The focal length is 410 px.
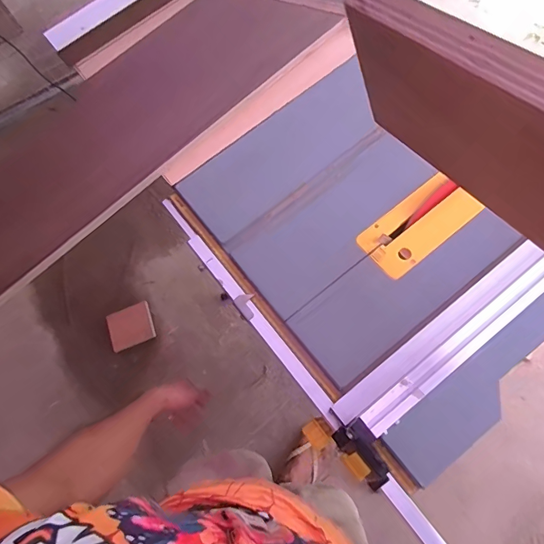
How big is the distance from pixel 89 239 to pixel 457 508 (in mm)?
1640

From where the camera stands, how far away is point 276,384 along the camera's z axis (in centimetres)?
146.9

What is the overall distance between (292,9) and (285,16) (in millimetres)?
20

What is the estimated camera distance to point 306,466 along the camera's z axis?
1.28 meters

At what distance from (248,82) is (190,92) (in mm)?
111

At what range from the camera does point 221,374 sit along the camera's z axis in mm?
1483

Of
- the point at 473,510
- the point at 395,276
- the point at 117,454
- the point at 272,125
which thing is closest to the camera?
the point at 117,454

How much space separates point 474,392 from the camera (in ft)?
1.79

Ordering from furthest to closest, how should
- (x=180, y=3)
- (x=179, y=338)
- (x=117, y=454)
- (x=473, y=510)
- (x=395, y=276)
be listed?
(x=179, y=338) → (x=473, y=510) → (x=180, y=3) → (x=395, y=276) → (x=117, y=454)

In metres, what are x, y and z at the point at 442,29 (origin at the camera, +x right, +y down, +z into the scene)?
(0.108, -0.153, 0.257)

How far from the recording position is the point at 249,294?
0.66 metres

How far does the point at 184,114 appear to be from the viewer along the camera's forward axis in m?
0.75

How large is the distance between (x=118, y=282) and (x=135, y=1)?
110.3 centimetres

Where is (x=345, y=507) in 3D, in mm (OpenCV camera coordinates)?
(127, 403, 692)

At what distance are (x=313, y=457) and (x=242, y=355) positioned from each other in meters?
0.42

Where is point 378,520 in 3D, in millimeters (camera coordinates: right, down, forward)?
(330, 771, 1254)

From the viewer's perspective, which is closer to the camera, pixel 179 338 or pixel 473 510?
pixel 473 510

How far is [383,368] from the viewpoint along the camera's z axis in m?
0.57

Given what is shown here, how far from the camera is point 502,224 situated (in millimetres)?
623

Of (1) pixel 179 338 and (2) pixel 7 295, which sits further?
(1) pixel 179 338

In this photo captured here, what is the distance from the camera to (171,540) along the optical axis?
0.27 m

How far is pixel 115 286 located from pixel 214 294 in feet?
1.42
